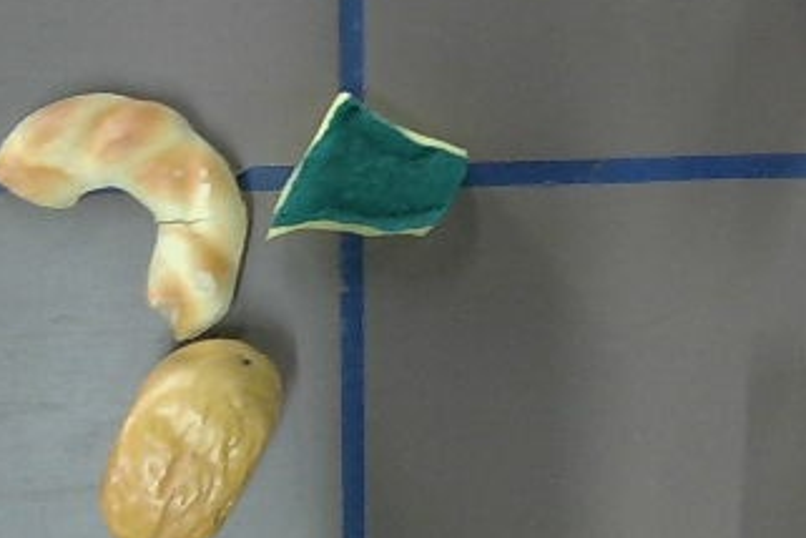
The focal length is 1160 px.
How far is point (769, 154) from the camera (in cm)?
48.0
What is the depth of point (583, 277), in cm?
48.3
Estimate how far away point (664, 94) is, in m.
0.475
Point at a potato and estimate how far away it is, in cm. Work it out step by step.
Position in the image: (194, 431)
Opposite edges: (129, 417), (248, 476)
Size in pixels = √((248 - 129)² + (476 - 417)²) = 133 px
True size ≈ 4.9 cm
Depth = focal length × true size / size in pixels = 1160 × 4.9 / 133 = 42.7 cm
